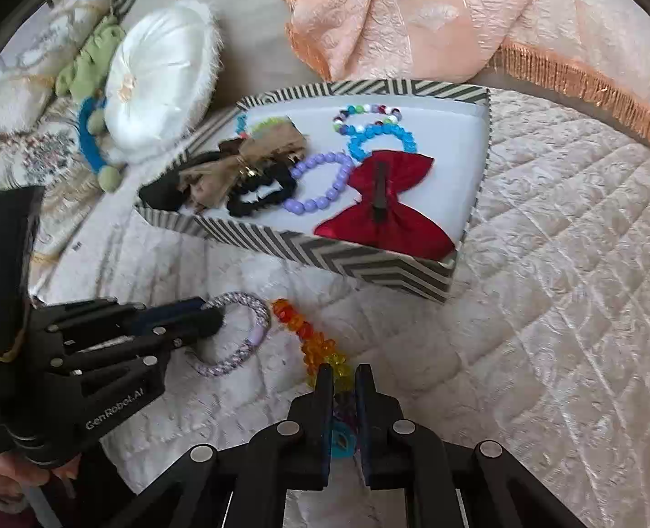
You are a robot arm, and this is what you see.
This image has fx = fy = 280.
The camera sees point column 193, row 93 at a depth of 39.6 cm.
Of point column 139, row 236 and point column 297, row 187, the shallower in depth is point column 297, row 187.
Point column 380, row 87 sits 26.3 cm from the camera.
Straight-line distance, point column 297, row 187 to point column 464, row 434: 21.0 cm.
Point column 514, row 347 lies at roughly 11.2 cm from the camera.
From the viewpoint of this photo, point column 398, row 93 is 26.0 cm away.
